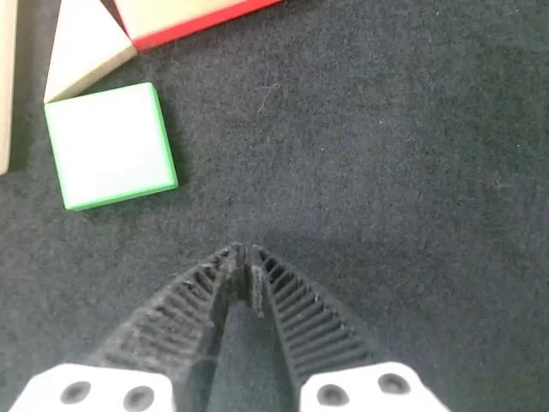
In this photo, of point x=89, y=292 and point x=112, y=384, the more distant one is point x=89, y=292.
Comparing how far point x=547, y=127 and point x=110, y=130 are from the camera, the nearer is point x=110, y=130.
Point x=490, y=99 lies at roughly 148 millimeters from the camera.
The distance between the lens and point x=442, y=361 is 144 millimeters.
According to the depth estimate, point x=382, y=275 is 144 millimeters from the camera.
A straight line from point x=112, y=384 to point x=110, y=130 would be 79 millimeters long.
